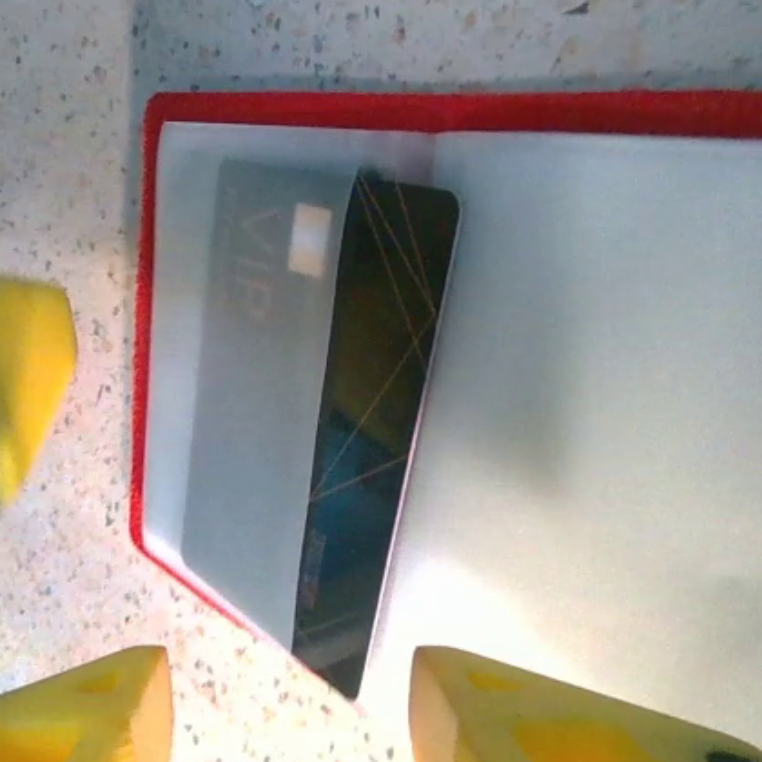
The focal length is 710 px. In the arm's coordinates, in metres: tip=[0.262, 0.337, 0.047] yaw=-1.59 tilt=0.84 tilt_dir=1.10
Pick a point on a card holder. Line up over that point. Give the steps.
Card holder: pixel (641, 394)
Going straight down, the gripper lands at: (433, 610)
Gap right in the image ≈ 0.031 m
Gap up in the image ≈ 0.038 m
Image right, in the arm's axes = (cos(yaw), sin(yaw)) = (cos(-1.59), sin(-1.59)) = (-0.019, -1.000)
Image up, in the arm's axes = (-sin(yaw), cos(yaw)) = (1.000, -0.019)
Move = gap right × image right + gap up × image up = 0.031 × (-0.019, -1.000) + 0.038 × (1.000, -0.019) = (0.037, -0.032) m
Target = tip + move = (0.262, 0.337) + (0.037, -0.032) = (0.299, 0.305) m
Distance to move = √(0.037² + (-0.032)²) = 0.049 m
Already lined up (within 0.02 m)? 0.049 ≥ 0.02, so no
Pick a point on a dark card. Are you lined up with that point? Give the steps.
Dark card: pixel (378, 432)
Going straight down, the gripper lands at: (433, 610)
Gap right in the image ≈ -0.009 m
Gap up in the image ≈ 0.029 m
Image right, in the arm's axes = (cos(yaw), sin(yaw)) = (cos(-1.59), sin(-1.59)) = (-0.019, -1.000)
Image up, in the arm's axes = (-sin(yaw), cos(yaw)) = (1.000, -0.019)
Move = gap right × image right + gap up × image up = -0.009 × (-0.019, -1.000) + 0.029 × (1.000, -0.019) = (0.029, 0.008) m
Target = tip + move = (0.262, 0.337) + (0.029, 0.008) = (0.291, 0.345) m
Distance to move = √(0.029² + 0.008²) = 0.030 m
Lined up (within 0.02 m)? 0.030 ≥ 0.02, so no
